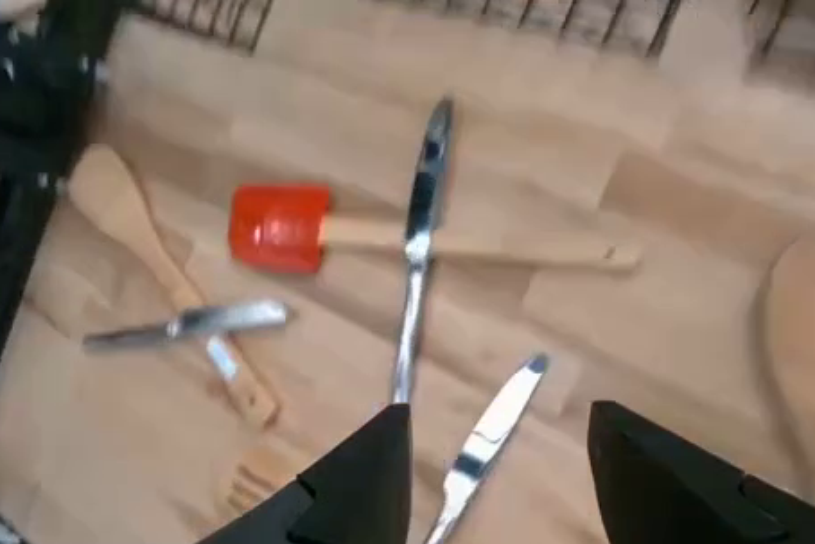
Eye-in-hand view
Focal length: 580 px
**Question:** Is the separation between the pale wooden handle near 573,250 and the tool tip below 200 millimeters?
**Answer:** no

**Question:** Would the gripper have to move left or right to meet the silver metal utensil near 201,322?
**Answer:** Going by the photo, left.

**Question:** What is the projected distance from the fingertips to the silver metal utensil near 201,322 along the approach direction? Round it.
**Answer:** It's 13 inches.

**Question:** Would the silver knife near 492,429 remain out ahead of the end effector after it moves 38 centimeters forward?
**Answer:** no

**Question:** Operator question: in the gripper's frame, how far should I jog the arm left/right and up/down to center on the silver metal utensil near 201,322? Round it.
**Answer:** You'd move 8 inches to the left and 4 inches down.

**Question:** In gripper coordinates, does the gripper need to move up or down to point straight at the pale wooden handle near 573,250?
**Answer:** In the gripper's own frame, pointing straight at the pale wooden handle near 573,250 requires the gripper to move down.

